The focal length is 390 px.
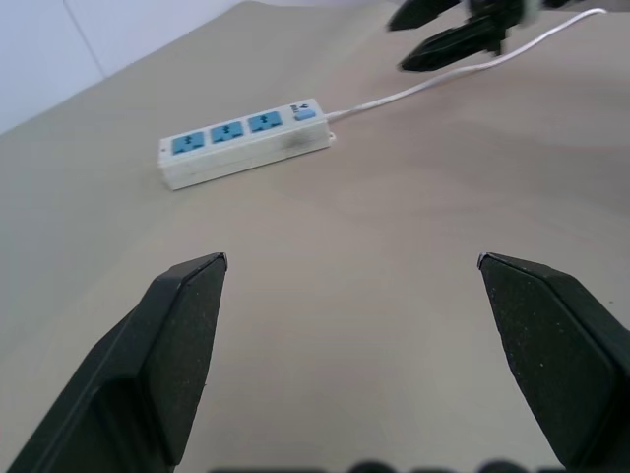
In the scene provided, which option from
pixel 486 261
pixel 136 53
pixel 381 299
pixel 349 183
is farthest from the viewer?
pixel 136 53

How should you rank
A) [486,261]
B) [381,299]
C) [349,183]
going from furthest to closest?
[349,183] > [381,299] > [486,261]

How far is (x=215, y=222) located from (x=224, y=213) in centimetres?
1.3

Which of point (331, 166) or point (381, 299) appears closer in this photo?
point (381, 299)

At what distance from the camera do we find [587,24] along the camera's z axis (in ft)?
1.76

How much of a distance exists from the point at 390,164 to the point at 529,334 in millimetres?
318

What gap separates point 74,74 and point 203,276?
710mm

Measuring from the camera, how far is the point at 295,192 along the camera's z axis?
0.38 metres

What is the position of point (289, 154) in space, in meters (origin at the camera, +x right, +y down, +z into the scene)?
(-0.028, -0.086, 0.414)

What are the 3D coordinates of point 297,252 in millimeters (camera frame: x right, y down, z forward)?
(-15, 14, 318)

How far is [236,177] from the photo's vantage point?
15.99 inches

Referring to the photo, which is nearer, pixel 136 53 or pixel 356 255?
pixel 356 255

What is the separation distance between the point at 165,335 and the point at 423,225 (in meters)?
0.28

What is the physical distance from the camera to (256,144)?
1.304 ft

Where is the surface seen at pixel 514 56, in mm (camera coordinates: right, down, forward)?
(257, -232, 502)

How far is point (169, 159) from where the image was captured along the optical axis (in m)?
0.39

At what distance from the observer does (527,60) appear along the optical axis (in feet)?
1.61

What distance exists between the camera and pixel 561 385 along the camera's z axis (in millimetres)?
70

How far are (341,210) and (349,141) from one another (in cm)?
11.0

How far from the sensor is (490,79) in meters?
0.47

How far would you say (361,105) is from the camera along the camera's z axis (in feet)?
1.51

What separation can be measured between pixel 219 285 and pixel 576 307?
0.08 meters
